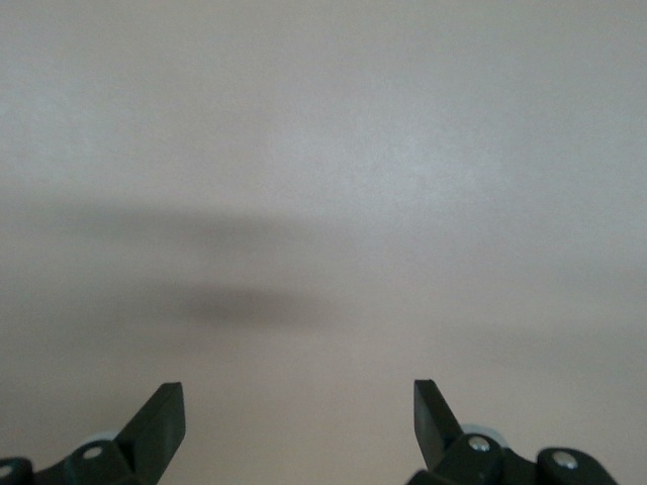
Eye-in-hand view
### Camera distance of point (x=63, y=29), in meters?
Approximately 0.334 meters.

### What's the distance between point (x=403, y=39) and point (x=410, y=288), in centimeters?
Around 22.5 centimeters, point to point.

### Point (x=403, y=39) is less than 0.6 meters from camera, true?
Yes

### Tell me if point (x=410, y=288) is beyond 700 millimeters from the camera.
No

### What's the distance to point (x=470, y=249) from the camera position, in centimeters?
36.9 centimeters, roughly.

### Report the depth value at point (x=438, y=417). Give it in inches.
Roughly 4.8 inches from the viewpoint.

